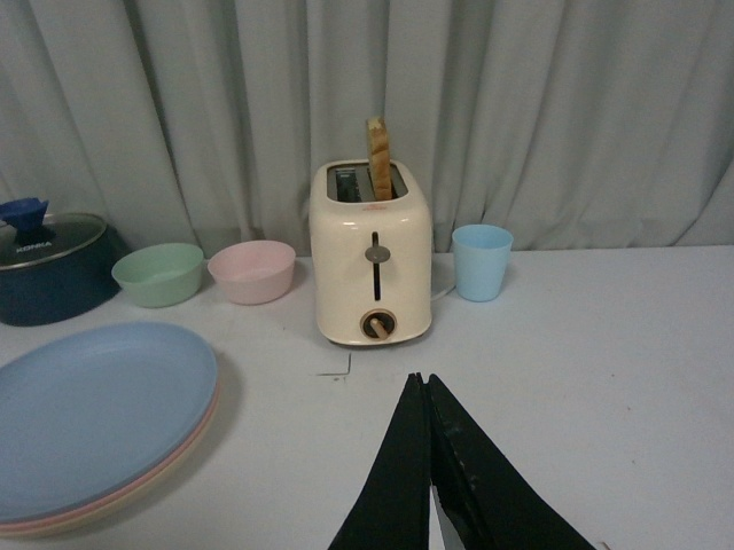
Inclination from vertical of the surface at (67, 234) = 89 degrees
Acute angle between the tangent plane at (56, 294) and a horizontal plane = 86 degrees
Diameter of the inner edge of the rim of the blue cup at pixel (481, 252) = 70 mm
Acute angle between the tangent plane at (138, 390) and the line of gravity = 88 degrees
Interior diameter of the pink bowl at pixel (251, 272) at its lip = 106 mm
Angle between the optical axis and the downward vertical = 60 degrees
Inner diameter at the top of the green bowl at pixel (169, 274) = 105 mm
